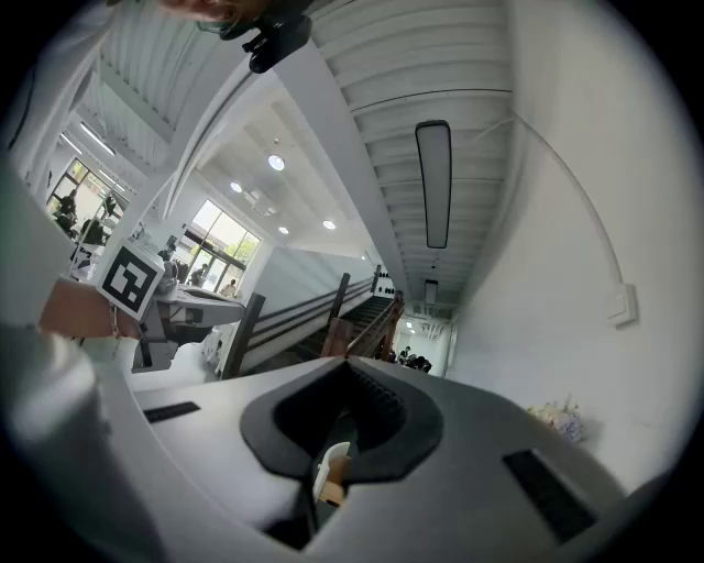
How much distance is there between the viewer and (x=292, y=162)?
430.4 centimetres

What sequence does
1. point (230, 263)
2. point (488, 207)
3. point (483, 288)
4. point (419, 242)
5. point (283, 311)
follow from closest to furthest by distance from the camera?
point (488, 207)
point (483, 288)
point (419, 242)
point (283, 311)
point (230, 263)

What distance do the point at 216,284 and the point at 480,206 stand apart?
8.67 m

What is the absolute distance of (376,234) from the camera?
2.05 meters

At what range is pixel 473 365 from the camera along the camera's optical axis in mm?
1433

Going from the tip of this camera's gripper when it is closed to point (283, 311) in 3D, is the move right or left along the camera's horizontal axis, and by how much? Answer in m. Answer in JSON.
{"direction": "left", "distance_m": 1.105}

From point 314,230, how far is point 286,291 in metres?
5.22

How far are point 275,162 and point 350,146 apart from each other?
4741mm

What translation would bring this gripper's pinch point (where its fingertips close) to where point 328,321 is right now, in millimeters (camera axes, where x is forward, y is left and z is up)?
(3666, 472, -1005)

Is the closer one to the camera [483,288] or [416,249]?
[483,288]

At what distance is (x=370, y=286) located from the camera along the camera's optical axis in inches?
235.35

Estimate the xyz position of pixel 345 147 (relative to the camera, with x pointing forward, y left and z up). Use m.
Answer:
(1.125, 0.023, 1.021)

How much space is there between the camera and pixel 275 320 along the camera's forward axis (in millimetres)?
2524

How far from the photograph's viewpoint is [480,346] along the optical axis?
4.540ft

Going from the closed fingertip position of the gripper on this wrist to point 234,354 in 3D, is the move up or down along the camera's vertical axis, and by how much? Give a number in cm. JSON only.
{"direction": "down", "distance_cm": 98.7}

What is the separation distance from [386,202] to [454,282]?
218.2 centimetres

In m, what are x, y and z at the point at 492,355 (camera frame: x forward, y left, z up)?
(1.022, -1.163, -0.645)

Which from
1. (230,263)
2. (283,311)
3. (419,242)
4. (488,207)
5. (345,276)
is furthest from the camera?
(230,263)

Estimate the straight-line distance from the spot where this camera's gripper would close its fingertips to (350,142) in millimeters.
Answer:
1499

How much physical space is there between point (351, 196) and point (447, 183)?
90.0 centimetres

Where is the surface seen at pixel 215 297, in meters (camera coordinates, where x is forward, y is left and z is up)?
(0.224, 0.216, -0.034)

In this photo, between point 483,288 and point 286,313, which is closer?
point 483,288

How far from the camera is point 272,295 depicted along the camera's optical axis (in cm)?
246.7

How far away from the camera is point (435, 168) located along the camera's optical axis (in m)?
0.89

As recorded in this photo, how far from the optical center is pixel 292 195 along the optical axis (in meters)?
5.64

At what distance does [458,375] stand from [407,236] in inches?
86.71

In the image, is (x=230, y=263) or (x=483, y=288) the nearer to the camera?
(x=483, y=288)
